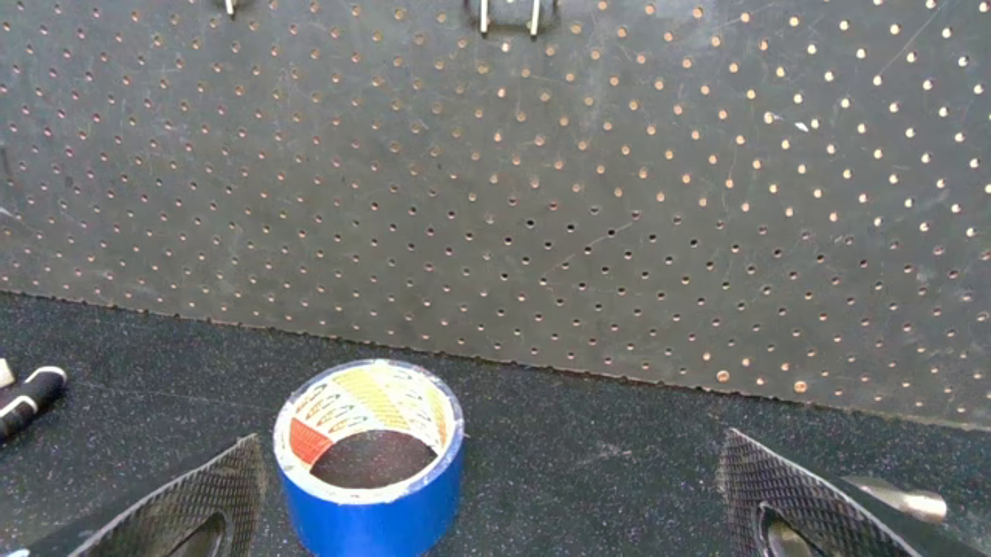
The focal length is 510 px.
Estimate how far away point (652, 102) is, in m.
0.286
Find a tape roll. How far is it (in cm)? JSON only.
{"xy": [373, 418], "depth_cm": 30.3}
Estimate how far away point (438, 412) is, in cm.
27.3
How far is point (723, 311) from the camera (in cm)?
32.6
